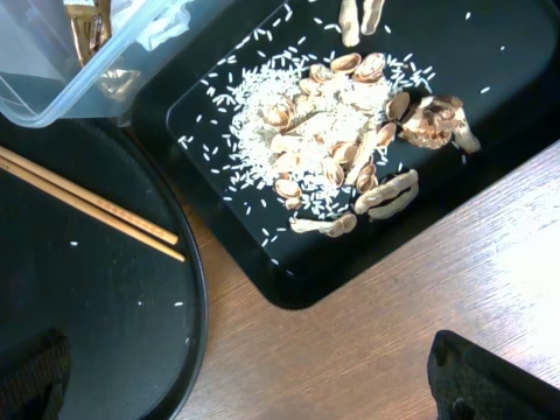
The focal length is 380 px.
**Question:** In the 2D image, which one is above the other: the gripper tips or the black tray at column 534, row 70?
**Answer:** the black tray at column 534, row 70

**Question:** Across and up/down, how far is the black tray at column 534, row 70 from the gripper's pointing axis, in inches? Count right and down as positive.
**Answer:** 7.3, -2.1

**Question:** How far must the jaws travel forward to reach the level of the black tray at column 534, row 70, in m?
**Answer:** 0.190

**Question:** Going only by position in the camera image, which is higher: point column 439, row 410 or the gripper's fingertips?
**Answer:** the gripper's fingertips

